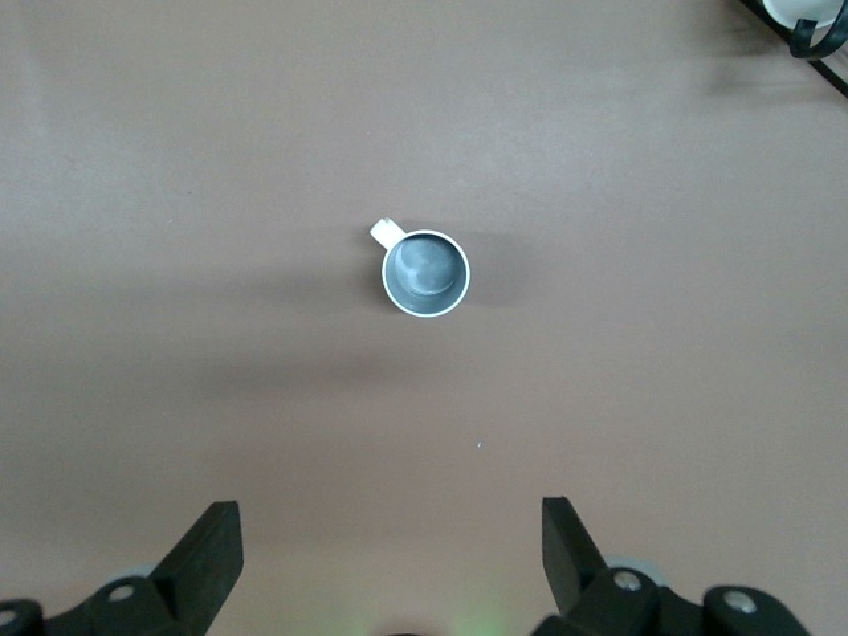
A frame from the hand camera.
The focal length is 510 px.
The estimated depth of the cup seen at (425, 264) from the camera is 564 millimeters.
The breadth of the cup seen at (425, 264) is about 89 millimeters.
